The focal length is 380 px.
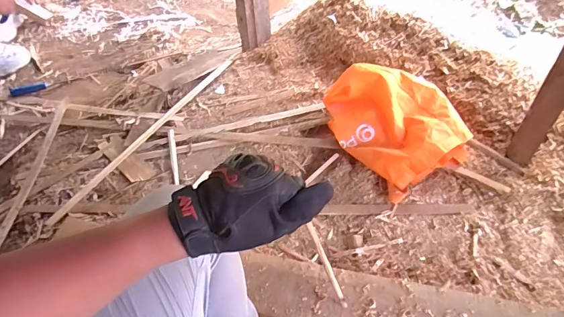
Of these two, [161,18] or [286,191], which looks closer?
[286,191]

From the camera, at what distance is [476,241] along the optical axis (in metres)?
0.790

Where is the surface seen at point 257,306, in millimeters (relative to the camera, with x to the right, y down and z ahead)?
(-44, 265, 673)

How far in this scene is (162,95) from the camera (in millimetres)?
1123

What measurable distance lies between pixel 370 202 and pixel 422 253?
156mm

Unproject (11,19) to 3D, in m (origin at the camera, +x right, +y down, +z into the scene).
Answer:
(-1.085, -0.555, 1.502)

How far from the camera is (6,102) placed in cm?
119.4

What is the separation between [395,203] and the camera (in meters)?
0.854

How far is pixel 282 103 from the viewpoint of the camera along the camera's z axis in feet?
3.573

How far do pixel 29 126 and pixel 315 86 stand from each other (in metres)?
0.865

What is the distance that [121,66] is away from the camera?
1.279 meters

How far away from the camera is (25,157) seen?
40.78 inches

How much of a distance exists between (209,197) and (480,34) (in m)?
2.325

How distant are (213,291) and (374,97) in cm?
59.3

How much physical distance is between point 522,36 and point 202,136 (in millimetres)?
2044

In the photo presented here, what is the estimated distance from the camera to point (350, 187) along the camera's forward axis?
898 millimetres

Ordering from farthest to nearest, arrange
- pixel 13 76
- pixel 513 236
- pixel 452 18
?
1. pixel 452 18
2. pixel 13 76
3. pixel 513 236

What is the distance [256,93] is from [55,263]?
847mm

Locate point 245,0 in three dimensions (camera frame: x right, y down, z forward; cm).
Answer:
(-10.8, -46.7, 110.8)

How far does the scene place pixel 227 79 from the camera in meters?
1.184

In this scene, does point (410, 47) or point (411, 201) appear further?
point (410, 47)

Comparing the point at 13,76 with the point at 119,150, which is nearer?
the point at 119,150

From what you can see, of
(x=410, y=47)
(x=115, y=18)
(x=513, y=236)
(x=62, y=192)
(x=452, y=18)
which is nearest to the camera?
(x=513, y=236)
